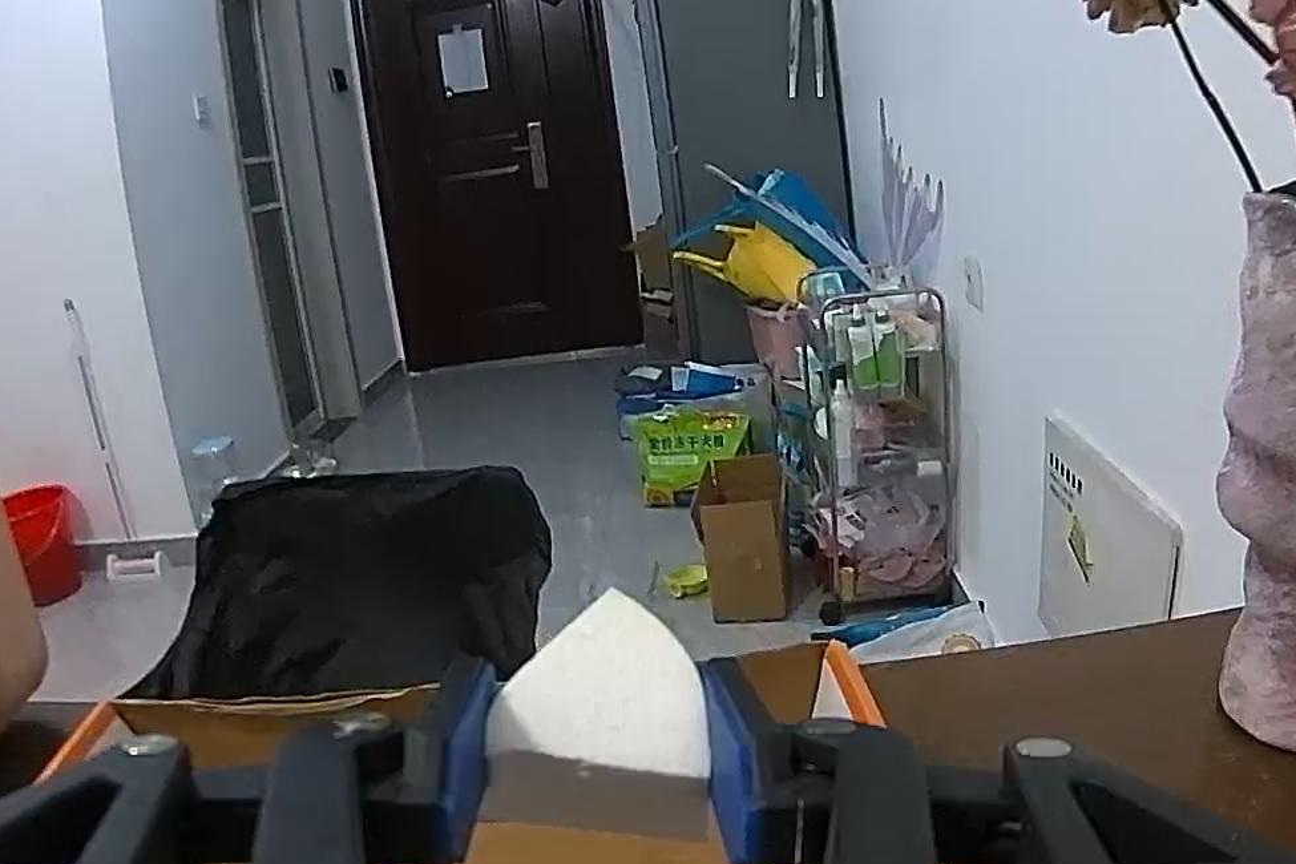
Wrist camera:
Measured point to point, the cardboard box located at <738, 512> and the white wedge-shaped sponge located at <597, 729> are 197cm apart.
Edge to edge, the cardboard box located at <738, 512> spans 18cm.
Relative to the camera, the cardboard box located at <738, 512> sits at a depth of 207cm.
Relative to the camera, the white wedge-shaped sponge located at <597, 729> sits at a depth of 12cm.
